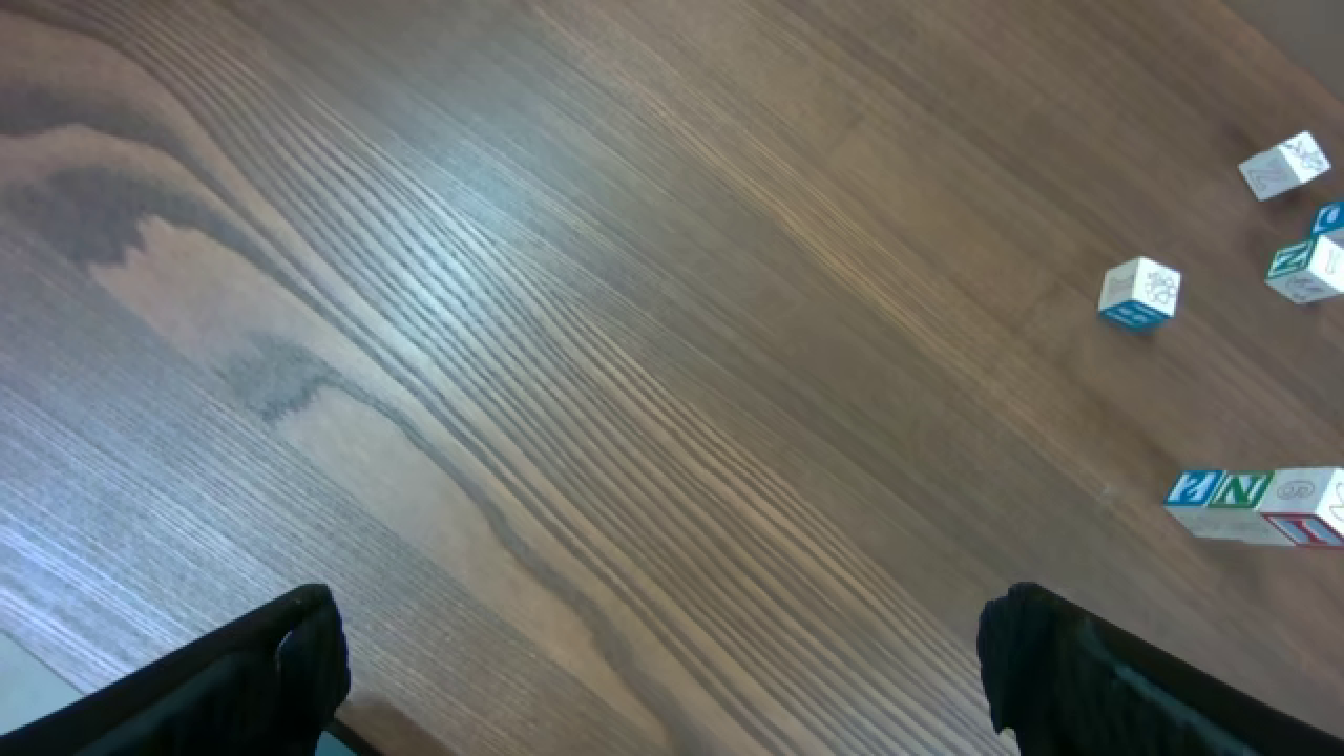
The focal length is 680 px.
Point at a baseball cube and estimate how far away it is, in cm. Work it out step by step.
Pixel: (1141, 286)
Endpoints: (1128, 328), (1151, 260)
Size in the image = √((1151 - 1128)² + (328 - 260)²) = 72 px
Actual size ≈ 4.4 cm
Depth = focal length · actual size / size in the image = 680 · 4.4 / 72 = 41.6 cm
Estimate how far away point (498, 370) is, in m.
0.374
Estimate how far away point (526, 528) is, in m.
0.361
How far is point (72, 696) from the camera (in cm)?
31.5
